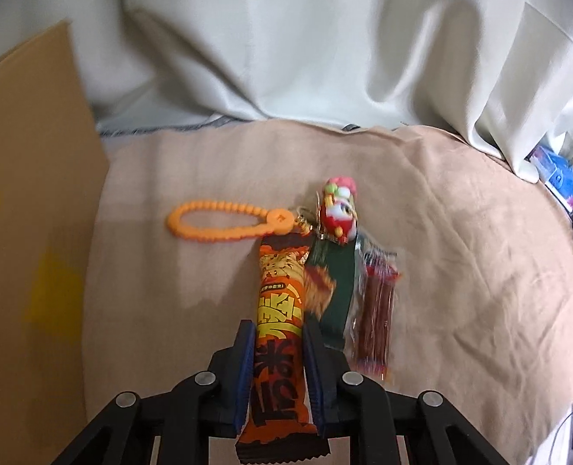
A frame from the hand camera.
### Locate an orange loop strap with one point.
(214, 224)

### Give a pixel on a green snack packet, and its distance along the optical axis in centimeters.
(333, 289), 17.4 cm

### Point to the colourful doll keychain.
(339, 211)

